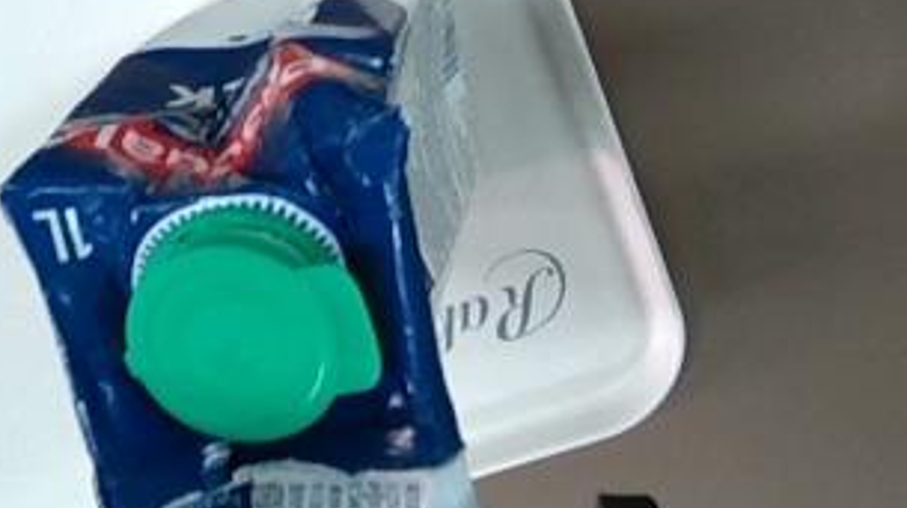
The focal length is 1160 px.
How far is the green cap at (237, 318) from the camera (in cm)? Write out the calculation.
Physical size: about 3.4 cm
Edges: (181, 213), (299, 433)
Size in pixels = sqrt((299 - 181)^2 + (433 - 213)^2) = 250 px
Depth = focal length * physical size / size in pixels = 1160 * 3.4 / 250 = 15.8 cm
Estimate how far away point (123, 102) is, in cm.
21.6
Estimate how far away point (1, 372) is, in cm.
38.6
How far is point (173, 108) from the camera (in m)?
0.214
